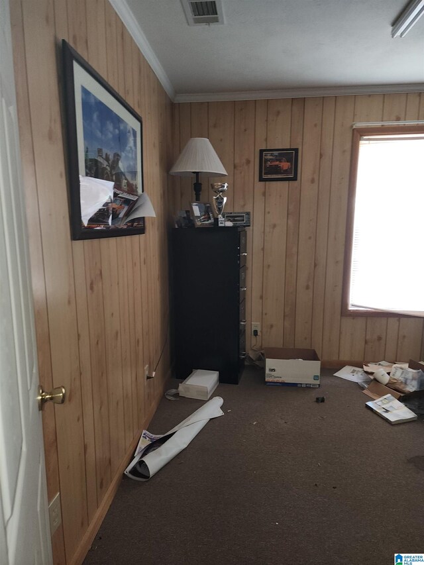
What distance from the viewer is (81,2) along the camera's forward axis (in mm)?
1434

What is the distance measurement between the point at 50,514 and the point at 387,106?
3.52 meters

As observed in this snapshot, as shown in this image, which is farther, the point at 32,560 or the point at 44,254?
the point at 44,254

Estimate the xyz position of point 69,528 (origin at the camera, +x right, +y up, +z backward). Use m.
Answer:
(-0.53, -0.92, -1.39)

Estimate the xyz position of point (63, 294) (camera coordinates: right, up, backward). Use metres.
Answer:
(-0.53, -0.04, -1.31)

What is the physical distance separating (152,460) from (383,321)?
93.5 inches

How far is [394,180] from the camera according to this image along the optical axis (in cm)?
316

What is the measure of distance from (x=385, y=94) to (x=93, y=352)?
306 cm

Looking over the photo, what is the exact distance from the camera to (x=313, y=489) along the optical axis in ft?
6.09

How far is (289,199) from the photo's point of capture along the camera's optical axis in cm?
326

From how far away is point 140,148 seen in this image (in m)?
2.14

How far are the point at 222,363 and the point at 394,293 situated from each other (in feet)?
5.43

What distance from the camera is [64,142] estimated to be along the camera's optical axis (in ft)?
4.25

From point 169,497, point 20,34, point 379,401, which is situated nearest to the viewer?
point 20,34

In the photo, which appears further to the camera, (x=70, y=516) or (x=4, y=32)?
(x=70, y=516)

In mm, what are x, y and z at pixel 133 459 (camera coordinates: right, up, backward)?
(-438, -988, -2061)

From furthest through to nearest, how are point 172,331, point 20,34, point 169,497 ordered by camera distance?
point 172,331, point 169,497, point 20,34

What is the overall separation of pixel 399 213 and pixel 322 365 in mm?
1510

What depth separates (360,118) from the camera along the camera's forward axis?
310 cm

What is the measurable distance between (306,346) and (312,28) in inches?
96.5

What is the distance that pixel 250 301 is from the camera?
3.43m

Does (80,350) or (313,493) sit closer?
(80,350)

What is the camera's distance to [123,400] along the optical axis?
6.51 feet
